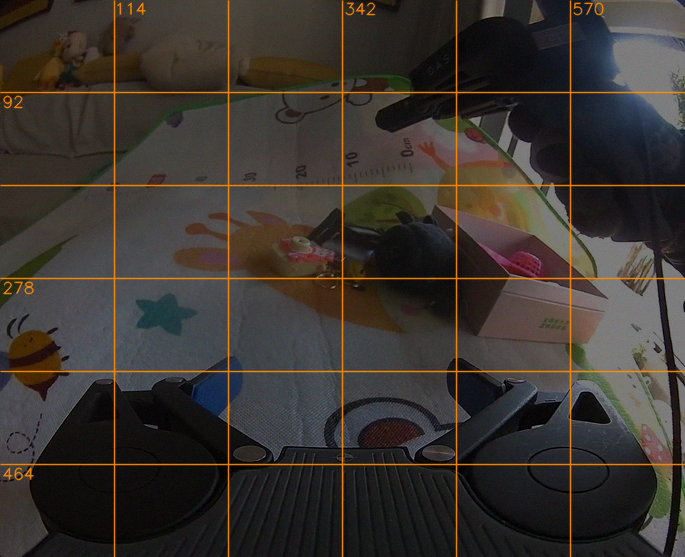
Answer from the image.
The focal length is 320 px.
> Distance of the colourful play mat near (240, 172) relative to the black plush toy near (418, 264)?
0.450 m
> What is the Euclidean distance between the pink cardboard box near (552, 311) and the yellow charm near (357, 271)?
0.210 m
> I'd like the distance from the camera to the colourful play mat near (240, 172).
0.590 m
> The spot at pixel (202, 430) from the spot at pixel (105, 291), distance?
0.195 m
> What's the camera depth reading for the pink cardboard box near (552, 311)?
0.280 m
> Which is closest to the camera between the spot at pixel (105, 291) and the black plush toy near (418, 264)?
the spot at pixel (105, 291)
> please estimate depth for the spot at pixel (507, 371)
0.248 m
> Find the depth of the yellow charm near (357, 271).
0.317 m
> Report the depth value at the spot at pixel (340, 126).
0.591 m
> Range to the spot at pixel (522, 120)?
0.135 m
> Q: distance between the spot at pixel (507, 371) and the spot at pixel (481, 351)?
0.032 m
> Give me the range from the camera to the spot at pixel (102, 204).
0.459 m
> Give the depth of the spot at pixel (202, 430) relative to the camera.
0.067 m
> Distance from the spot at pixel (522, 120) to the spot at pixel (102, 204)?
0.633 m
